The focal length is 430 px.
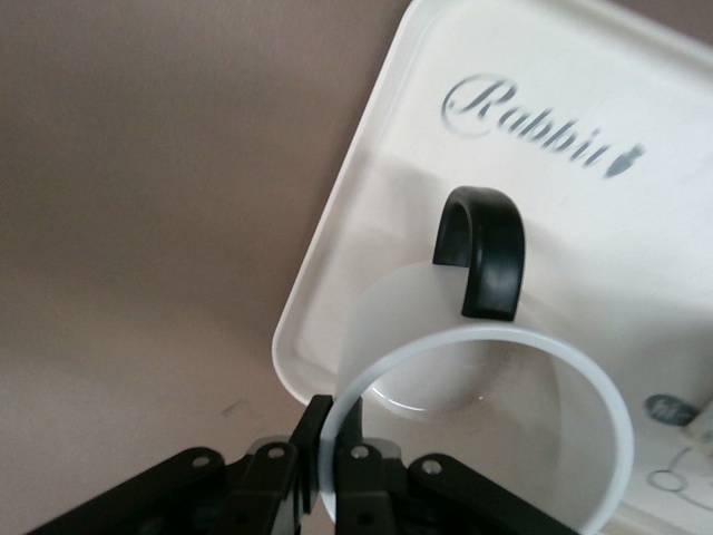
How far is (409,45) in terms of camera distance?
181 mm

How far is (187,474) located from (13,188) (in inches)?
8.38

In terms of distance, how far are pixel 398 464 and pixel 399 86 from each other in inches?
5.93

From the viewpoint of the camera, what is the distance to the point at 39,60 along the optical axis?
0.684ft

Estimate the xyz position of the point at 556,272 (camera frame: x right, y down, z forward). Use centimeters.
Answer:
(9.4, 0.0, 20.5)

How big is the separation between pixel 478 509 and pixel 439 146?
148mm

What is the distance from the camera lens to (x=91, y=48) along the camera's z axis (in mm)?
203

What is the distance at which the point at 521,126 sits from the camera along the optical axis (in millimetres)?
187

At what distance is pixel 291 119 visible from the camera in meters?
0.20

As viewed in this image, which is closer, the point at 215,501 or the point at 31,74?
the point at 215,501

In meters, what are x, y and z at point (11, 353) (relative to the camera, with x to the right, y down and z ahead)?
(-0.216, 0.051, 0.265)

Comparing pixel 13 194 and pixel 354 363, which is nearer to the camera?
pixel 354 363

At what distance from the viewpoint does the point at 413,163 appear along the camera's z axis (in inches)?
7.78

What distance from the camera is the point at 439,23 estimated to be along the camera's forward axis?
178mm

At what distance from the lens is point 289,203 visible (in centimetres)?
21.4

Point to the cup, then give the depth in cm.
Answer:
(490, 436), 17.7 cm

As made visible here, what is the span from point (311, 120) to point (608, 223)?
144mm

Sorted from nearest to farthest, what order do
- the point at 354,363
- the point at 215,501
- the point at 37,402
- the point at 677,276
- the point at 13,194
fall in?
the point at 215,501
the point at 354,363
the point at 677,276
the point at 13,194
the point at 37,402
